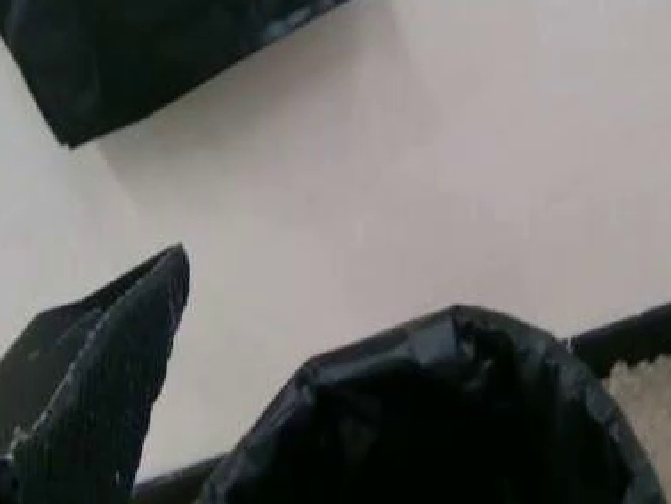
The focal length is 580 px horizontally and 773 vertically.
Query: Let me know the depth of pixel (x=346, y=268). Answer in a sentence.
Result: The picture puts pixel (x=346, y=268) at a depth of 62.8 centimeters.
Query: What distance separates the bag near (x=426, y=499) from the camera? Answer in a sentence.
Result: The bag near (x=426, y=499) has a depth from the camera of 38.9 centimeters.
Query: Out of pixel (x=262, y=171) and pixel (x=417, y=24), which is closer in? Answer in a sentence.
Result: Looking at pixel (x=262, y=171) and pixel (x=417, y=24), what sits nearer the lens is pixel (x=417, y=24).
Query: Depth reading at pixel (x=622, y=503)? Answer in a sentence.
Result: Pixel (x=622, y=503) is at a depth of 27.1 centimeters.
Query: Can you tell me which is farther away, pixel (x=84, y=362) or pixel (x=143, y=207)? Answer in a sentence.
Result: Of pixel (x=84, y=362) and pixel (x=143, y=207), the one sitting further away is pixel (x=143, y=207).
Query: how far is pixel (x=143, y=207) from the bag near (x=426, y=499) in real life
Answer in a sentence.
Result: The distance of the bag near (x=426, y=499) from pixel (x=143, y=207) is about 38.3 centimeters.
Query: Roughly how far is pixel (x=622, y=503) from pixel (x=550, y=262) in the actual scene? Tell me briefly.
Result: Straight-line distance, pixel (x=622, y=503) to pixel (x=550, y=262): 35.1 centimeters.
